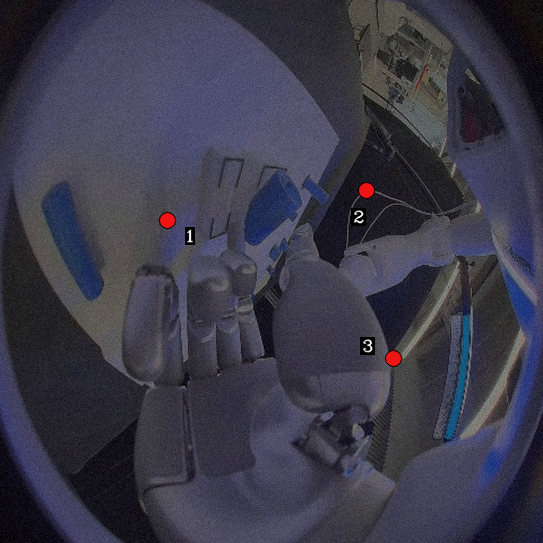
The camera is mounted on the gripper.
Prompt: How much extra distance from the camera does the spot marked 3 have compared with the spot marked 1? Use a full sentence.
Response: The depth offset of the spot marked 3 relative to the spot marked 1 is 141.7 centimeters.

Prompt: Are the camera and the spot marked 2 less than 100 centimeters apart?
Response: Yes

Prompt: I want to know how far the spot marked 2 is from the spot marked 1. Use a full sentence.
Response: The distance from the spot marked 2 to the spot marked 1 is 77.0 centimeters.

